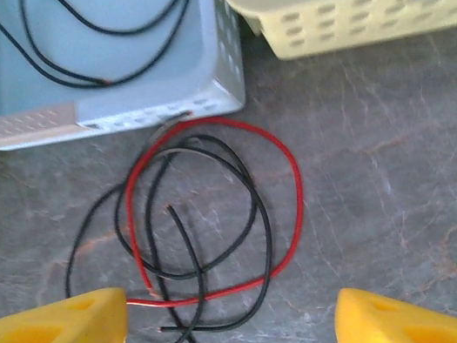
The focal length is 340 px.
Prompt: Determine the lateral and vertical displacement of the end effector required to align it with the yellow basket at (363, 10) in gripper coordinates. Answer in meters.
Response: 0.056 m to the right and 0.073 m up

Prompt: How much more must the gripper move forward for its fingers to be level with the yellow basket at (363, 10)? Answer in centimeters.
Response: 9.1 cm

